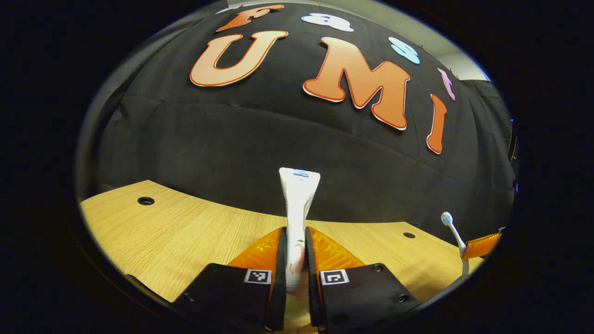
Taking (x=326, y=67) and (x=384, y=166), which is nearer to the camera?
(x=326, y=67)

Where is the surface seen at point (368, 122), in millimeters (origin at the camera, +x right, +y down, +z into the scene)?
(220, -167, 393)

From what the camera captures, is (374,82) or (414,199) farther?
(414,199)

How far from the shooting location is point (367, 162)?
1.399 ft

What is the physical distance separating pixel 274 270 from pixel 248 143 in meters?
0.357

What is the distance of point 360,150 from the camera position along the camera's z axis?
41.4 cm

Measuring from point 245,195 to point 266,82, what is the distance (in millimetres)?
371

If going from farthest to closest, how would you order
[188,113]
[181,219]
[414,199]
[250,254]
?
[414,199] → [188,113] → [181,219] → [250,254]

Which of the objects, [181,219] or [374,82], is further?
[374,82]

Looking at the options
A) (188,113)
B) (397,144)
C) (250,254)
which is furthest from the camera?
(397,144)

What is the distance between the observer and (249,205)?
16.26 inches

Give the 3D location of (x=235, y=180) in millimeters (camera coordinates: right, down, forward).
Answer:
(-169, 31, 392)

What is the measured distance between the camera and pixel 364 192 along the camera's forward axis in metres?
0.449

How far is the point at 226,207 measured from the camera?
0.396 meters

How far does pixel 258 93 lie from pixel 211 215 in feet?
1.275

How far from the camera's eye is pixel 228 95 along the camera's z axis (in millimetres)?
336

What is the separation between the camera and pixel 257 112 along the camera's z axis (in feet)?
1.176

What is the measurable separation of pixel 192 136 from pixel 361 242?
580 millimetres

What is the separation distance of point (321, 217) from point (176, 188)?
0.498 metres

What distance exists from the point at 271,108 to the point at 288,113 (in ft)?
0.166

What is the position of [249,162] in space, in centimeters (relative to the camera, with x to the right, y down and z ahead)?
(-12.6, -2.6, 38.5)

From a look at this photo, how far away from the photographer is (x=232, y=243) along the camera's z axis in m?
0.242

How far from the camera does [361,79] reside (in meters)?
0.347
